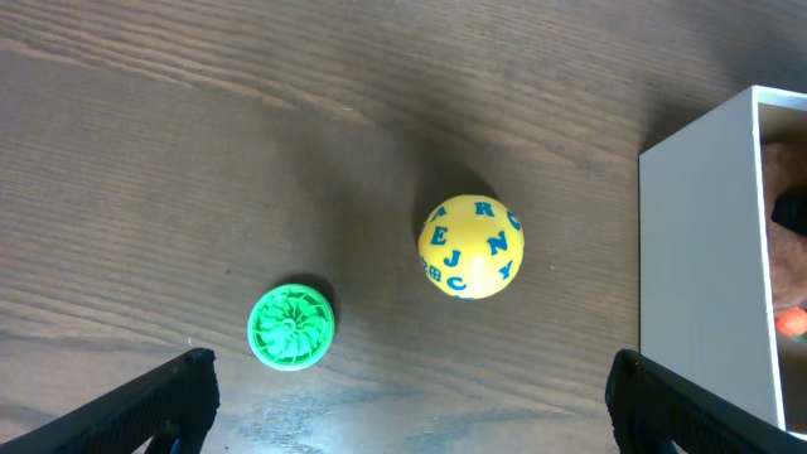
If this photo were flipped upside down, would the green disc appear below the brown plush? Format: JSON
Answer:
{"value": "no"}
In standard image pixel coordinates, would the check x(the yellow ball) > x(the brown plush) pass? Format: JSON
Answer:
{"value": "no"}
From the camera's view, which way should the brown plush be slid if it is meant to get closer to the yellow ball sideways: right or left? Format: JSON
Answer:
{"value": "left"}
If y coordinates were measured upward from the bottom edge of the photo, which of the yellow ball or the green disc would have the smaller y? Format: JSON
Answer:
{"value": "the green disc"}
